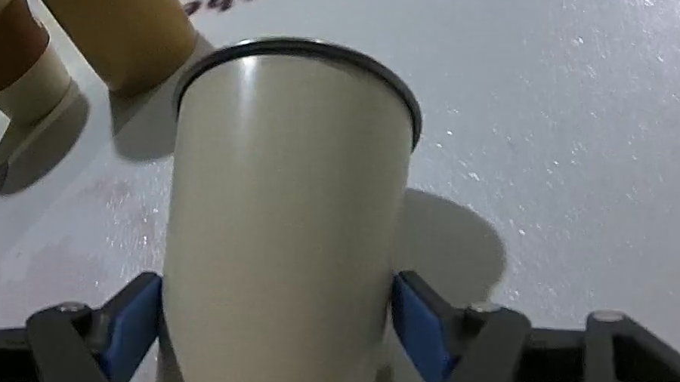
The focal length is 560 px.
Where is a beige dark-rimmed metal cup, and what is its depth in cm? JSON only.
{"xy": [284, 223], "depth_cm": 11.1}
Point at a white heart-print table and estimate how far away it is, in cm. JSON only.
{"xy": [647, 72], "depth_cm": 18.4}
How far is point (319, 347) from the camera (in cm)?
10.8
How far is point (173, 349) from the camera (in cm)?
11.3
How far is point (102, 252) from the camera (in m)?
0.241
